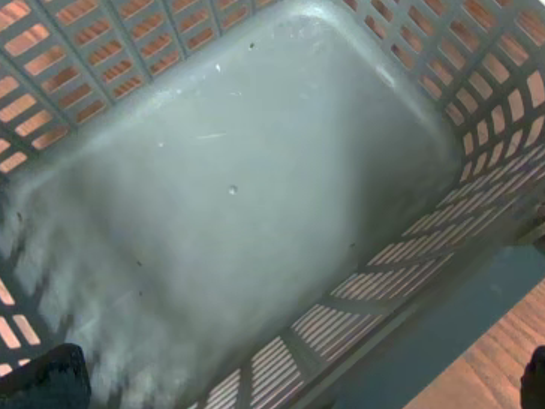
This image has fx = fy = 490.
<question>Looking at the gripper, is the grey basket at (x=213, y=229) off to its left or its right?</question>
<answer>left</answer>
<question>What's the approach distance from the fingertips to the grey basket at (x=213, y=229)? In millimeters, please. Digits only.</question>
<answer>271</answer>
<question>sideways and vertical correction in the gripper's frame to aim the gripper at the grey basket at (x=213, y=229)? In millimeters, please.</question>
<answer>70 to the left; 121 down</answer>
